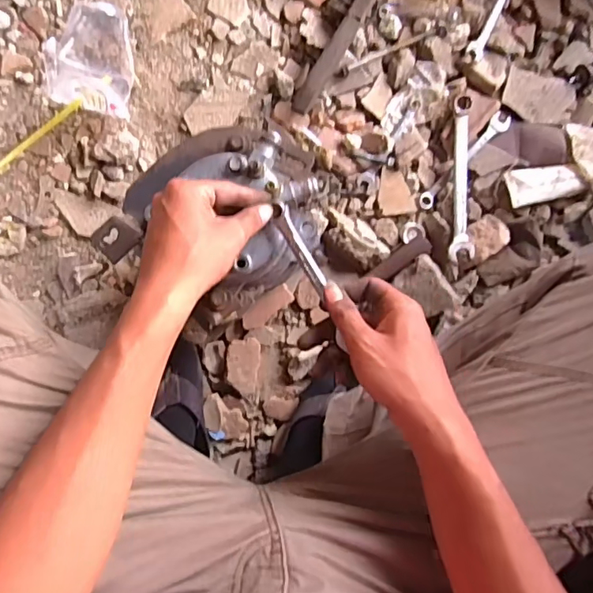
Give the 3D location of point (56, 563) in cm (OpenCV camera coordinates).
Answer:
(-13.6, 14.9, 29.1)

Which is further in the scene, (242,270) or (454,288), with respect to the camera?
(454,288)

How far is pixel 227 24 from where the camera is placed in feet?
2.00

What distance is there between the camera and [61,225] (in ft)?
2.01

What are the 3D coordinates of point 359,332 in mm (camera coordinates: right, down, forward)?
(45, 25, 394)

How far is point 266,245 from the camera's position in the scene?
0.45 meters

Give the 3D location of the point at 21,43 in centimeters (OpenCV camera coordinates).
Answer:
(-33.1, -30.5, 57.5)

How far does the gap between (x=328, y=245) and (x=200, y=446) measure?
0.28 m

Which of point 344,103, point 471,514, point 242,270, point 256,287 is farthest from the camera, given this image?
point 344,103

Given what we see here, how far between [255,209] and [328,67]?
0.29 meters

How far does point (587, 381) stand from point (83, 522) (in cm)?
36.6

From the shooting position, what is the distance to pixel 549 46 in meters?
0.67

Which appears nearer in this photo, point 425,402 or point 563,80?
point 425,402

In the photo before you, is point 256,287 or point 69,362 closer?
point 69,362

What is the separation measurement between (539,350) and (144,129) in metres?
0.49

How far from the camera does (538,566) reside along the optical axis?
1.174ft

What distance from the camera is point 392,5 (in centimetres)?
64.0

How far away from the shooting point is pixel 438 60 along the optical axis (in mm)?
642

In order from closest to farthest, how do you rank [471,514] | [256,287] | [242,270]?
[471,514]
[242,270]
[256,287]

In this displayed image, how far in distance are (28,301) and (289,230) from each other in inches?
14.98

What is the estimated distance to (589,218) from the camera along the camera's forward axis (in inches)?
26.95

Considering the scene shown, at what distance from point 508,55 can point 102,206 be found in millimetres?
542

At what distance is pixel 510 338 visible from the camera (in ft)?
1.46
